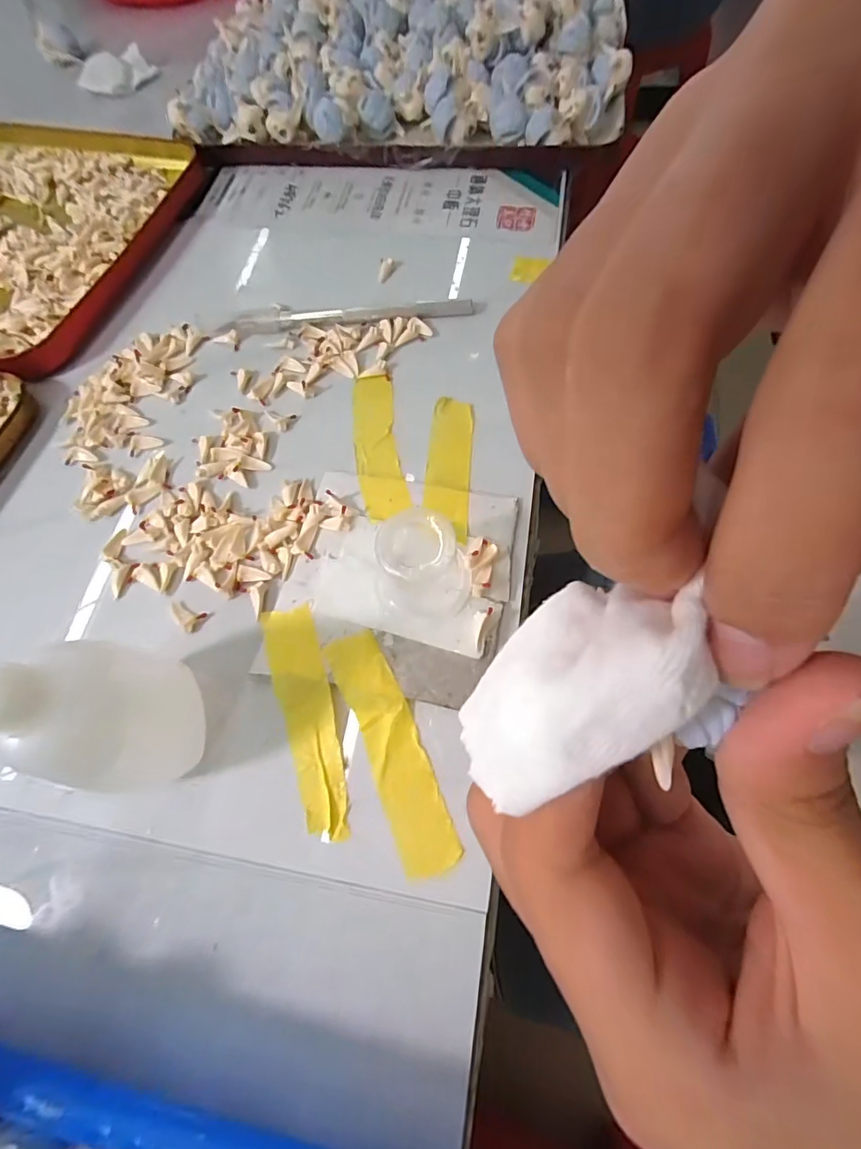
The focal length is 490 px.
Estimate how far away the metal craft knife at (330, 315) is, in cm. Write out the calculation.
Edges: (212, 330), (482, 306)
Actual size across the view ≈ 14.6 cm
Size in the image = sqrt((482 - 212)^2 + (330 - 306)^2) = 271 px
Depth = focal length * actual size / size in the image = 490 * 14.6 / 271 = 26.4 cm
